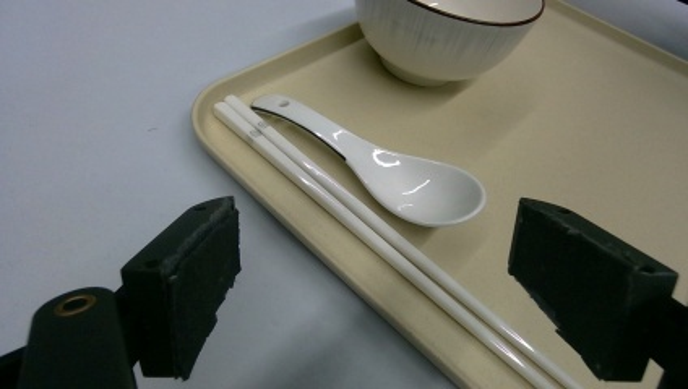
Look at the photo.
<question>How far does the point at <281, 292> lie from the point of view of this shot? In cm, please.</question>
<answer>15.0</answer>
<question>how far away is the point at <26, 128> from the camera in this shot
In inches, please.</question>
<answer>7.0</answer>
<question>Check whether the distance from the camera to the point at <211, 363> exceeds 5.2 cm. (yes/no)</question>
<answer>Yes.</answer>
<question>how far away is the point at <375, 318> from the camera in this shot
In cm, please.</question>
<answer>15.0</answer>
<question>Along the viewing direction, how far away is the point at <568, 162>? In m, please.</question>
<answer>0.226</answer>
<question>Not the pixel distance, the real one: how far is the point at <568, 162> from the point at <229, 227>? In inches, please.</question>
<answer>8.8</answer>
